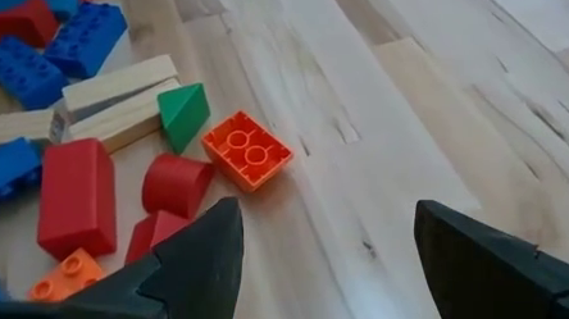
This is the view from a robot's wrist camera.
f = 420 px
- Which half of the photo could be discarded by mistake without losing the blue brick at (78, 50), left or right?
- Right
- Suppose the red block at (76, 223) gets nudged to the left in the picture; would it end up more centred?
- No
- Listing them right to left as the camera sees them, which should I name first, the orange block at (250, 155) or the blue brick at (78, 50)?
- The orange block
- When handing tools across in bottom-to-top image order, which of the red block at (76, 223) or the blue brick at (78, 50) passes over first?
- The red block
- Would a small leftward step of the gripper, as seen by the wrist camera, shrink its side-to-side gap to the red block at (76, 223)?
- Yes
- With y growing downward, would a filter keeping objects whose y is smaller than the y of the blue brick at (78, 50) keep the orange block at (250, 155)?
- No
